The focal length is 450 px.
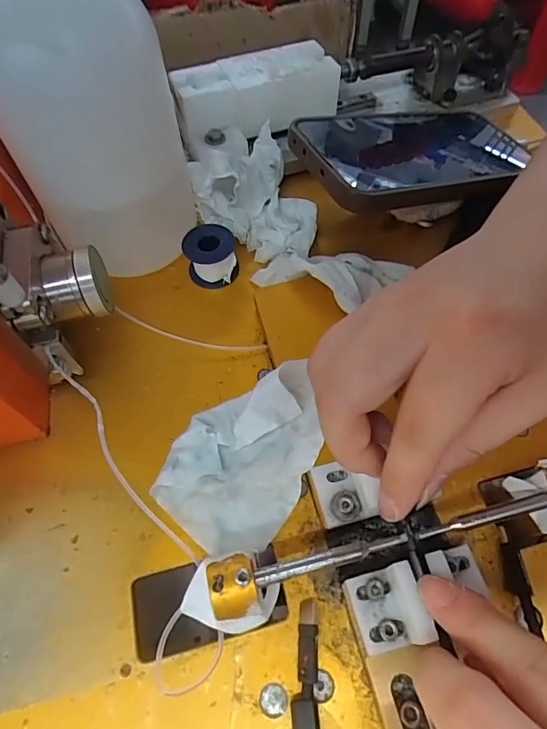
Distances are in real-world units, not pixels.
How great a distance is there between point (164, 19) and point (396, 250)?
0.238 m

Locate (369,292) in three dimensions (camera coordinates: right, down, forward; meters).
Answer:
(0.053, -0.040, 0.246)

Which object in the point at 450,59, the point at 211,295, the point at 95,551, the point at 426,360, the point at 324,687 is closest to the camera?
the point at 426,360

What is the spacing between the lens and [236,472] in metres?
0.206

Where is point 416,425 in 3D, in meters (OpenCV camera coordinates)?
(0.046, 0.020, 0.143)

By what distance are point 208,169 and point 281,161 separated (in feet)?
0.187

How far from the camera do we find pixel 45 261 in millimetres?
209

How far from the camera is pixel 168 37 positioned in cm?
33.2

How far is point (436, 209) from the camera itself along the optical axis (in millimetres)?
268

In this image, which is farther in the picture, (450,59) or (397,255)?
(450,59)

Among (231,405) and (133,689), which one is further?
(231,405)

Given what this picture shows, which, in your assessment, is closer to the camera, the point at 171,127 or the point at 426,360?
the point at 426,360

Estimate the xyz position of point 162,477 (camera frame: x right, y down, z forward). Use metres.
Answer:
(-0.048, 0.049, 0.195)

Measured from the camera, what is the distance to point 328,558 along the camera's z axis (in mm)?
159

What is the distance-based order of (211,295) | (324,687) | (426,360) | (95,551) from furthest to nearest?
(211,295)
(95,551)
(324,687)
(426,360)

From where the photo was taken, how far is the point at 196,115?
27.8 centimetres

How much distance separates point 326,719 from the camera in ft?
0.530

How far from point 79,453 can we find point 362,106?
30.0cm

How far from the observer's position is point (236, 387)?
231 mm

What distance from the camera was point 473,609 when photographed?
14.1 centimetres

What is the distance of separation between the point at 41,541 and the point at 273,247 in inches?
7.57

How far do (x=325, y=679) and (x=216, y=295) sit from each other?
0.193 meters
